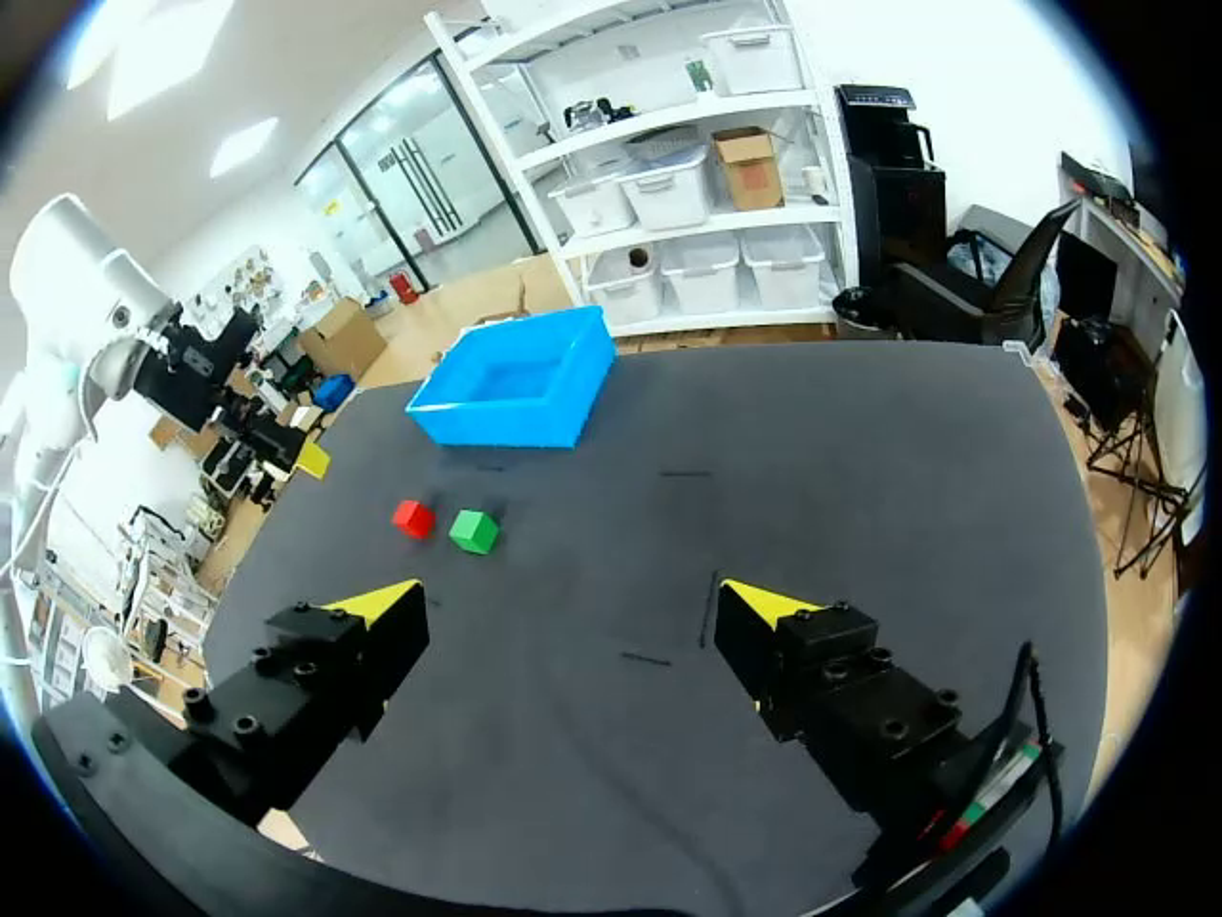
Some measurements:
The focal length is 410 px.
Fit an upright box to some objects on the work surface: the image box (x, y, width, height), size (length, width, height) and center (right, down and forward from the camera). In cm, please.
green cube: [449, 510, 49, 44]; [3.4, 3.1, 2.7]; [-12.6, 7.3, 36.0] cm

